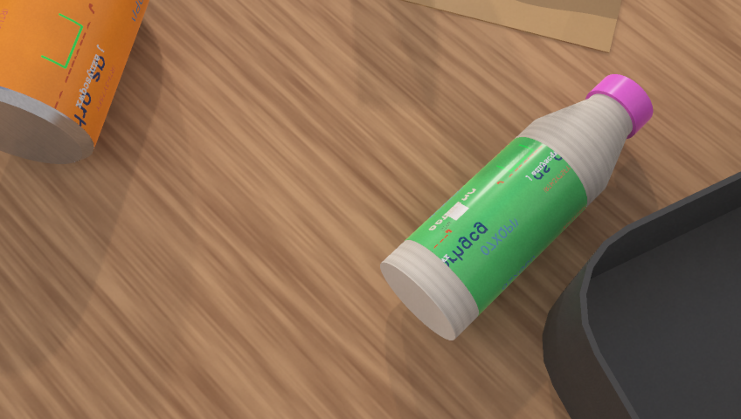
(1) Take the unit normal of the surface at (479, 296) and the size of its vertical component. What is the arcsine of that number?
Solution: 34°
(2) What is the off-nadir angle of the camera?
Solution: 22°
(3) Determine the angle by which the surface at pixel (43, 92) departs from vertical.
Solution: 50°
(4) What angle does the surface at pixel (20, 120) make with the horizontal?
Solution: 90°
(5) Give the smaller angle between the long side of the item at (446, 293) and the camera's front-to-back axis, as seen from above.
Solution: 46°
